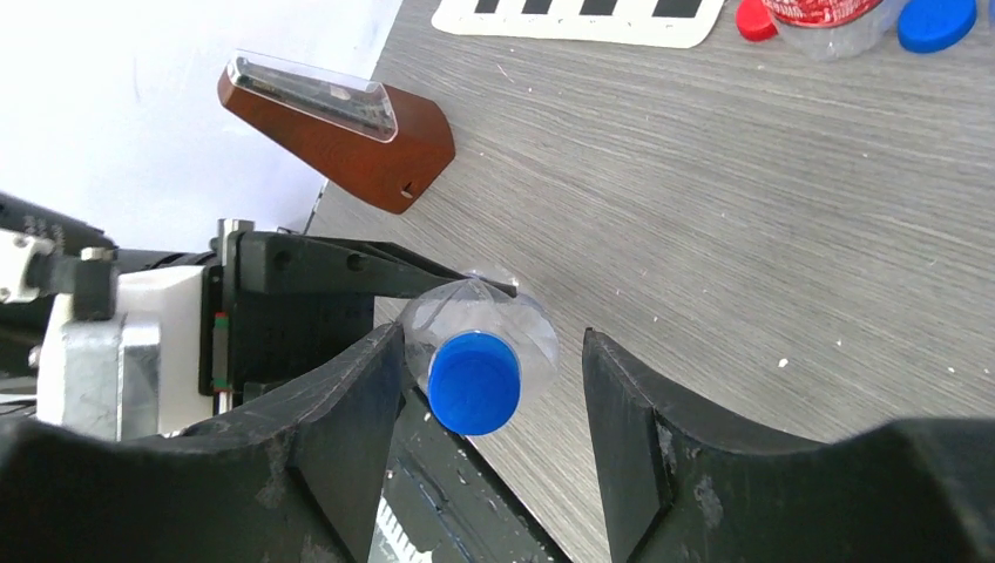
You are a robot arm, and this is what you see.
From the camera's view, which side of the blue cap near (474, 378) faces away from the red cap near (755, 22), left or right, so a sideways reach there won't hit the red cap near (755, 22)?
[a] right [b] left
b
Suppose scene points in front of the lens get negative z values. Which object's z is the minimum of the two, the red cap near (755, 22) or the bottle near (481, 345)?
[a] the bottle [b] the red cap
b
